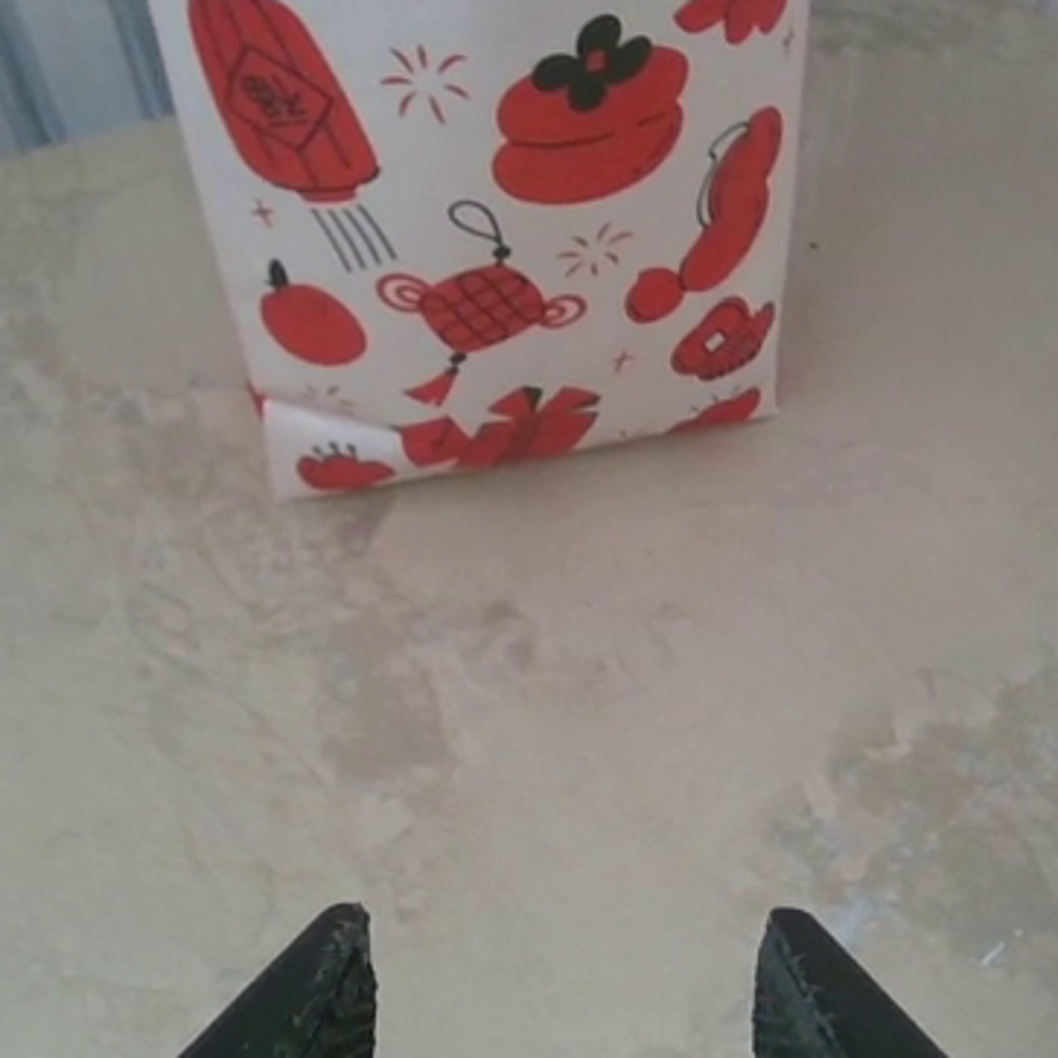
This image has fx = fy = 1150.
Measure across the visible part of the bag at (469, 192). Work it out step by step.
Actual size: about 18.4 cm
Opposite edges: (199, 192), (791, 192)
Size in pixels = 791 - 199 = 592 px
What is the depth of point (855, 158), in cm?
58.8
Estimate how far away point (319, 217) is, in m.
0.323
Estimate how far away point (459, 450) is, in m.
0.419
